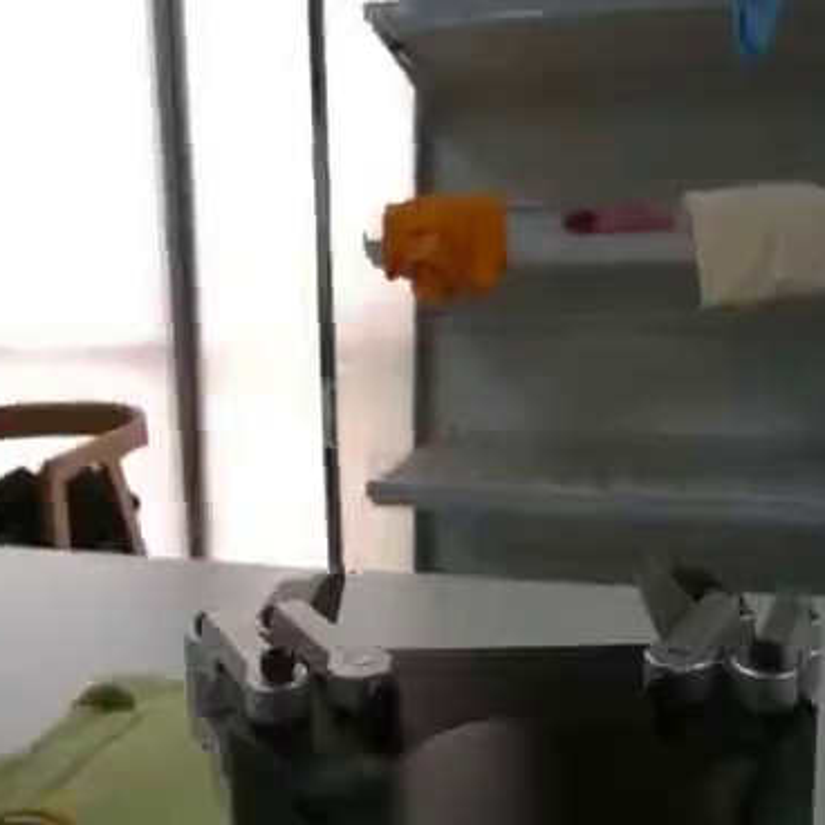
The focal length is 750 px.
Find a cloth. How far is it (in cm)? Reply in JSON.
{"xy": [767, 227], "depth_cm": 98.1}
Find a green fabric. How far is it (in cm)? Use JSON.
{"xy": [119, 734], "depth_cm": 34.1}
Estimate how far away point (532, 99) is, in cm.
138.3
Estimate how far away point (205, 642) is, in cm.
16.2
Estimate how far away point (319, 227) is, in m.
1.004
